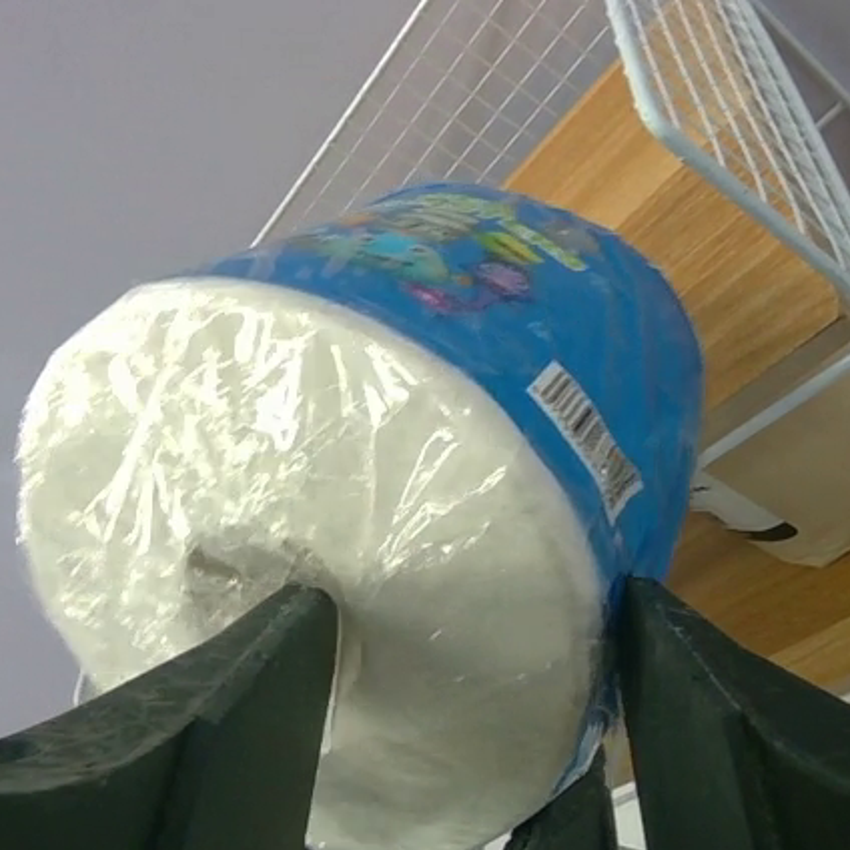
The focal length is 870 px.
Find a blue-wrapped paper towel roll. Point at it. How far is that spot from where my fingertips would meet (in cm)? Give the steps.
Where the fingertips would meet: at (473, 586), depth: about 14.9 cm
Blue-wrapped paper towel roll: at (375, 411), depth: about 12.2 cm
Forward = object depth - fingertip depth = 12.2 - 14.9 = -2.7 cm
Right of the fingertips: about -1.3 cm
Down from the fingertips: about -2.8 cm
Distance = sqrt(forward^2 + right^2 + down^2) = sqrt((-2.7)^2 + (-1.3)^2 + (-2.8)^2) = 4.1 cm
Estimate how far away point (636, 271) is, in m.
0.172
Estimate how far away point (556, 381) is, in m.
0.132
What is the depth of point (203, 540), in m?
0.136
